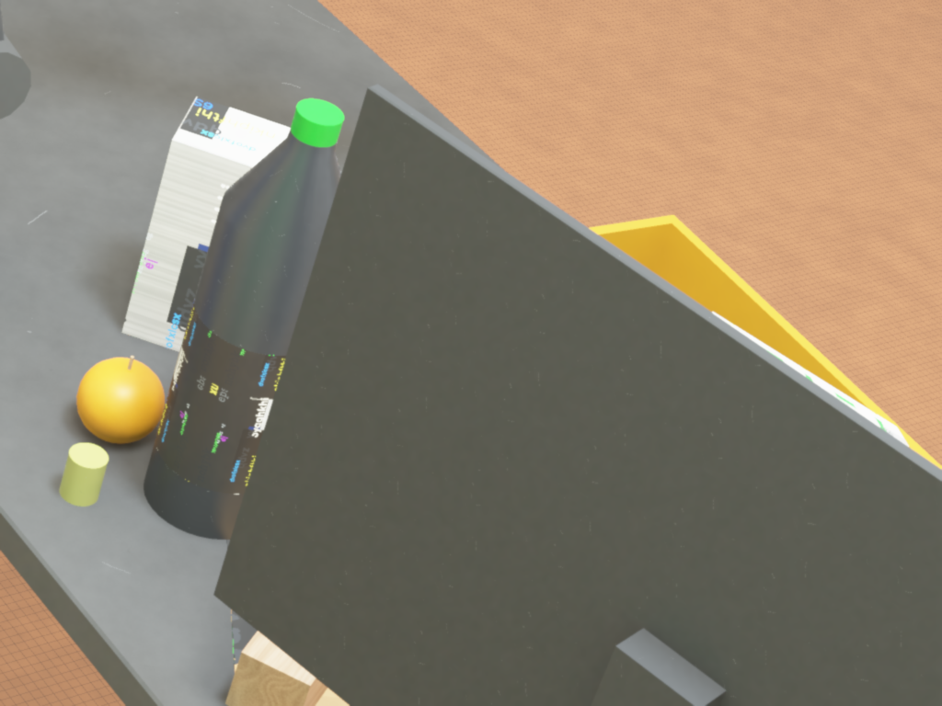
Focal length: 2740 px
what's the real distance the cylinder at pixel (84, 474) to the bottle at pixel (243, 326)
about 0.16 m
Estimate the real-world distance between the spot at (111, 686) and the spot at (73, 578).
about 0.08 m
Depth reading at the bottle at pixel (243, 326)?
about 1.73 m
Is the spot at (749, 675) less than 3 m from the camera? (yes/no)
yes
Depth estimate for the cylinder at pixel (84, 474), please.
about 1.80 m
